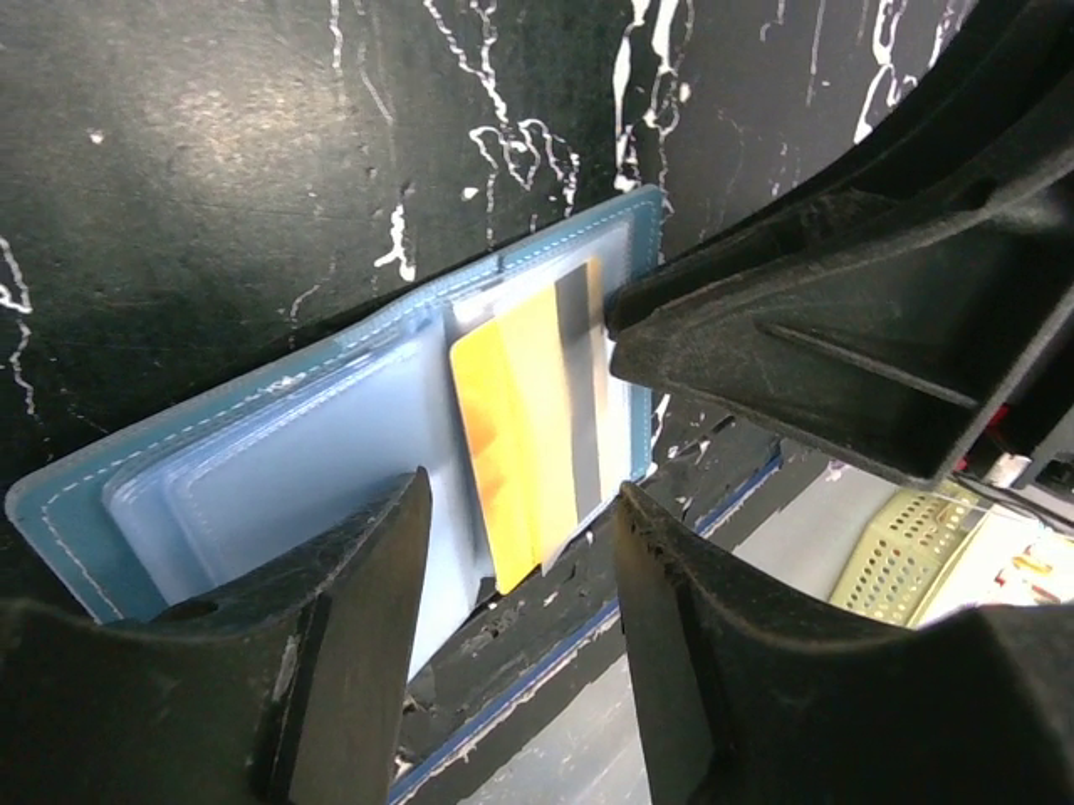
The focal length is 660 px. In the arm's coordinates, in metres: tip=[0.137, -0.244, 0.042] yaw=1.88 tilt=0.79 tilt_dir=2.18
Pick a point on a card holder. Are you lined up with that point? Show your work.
Card holder: pixel (198, 493)
Where the gripper would land if it went straight down: (466, 452)
Gap right in the image ~ -0.057 m
Gap up in the image ~ 0.026 m, ignoring height (the point only appears below the landing spot because of the viewpoint)
Image right, in the arm's axes = (cos(yaw), sin(yaw)) = (cos(1.88), sin(1.88)) = (-0.304, 0.953)
Image up, in the arm's axes = (-sin(yaw), cos(yaw)) = (-0.953, -0.304)
Move = gap right * image right + gap up * image up = -0.057 * (-0.304, 0.953) + 0.026 * (-0.953, -0.304) = (-0.007, -0.062) m
New position = tip + move = (0.137, -0.244) + (-0.007, -0.062) = (0.130, -0.306) m
Length of the move = sqrt((-0.007)**2 + (-0.062)**2) = 0.062 m
Lined up (within 0.02 m)? 0.062 >= 0.02, so no
